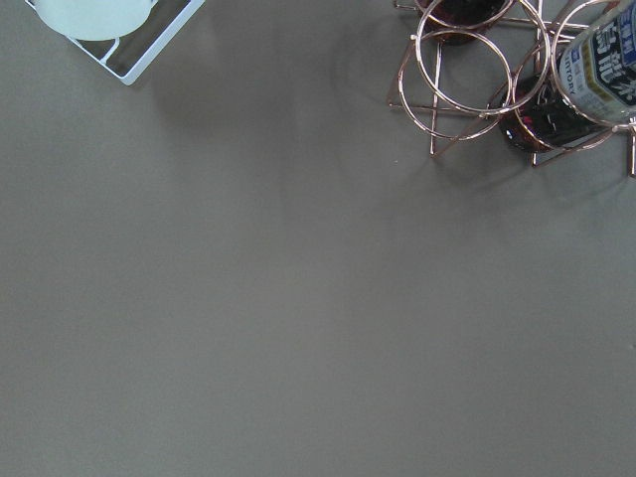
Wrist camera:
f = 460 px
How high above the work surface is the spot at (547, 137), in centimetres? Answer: about 5.9 centimetres
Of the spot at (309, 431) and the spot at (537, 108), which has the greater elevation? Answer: the spot at (537, 108)
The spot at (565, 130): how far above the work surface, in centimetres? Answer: about 7.9 centimetres
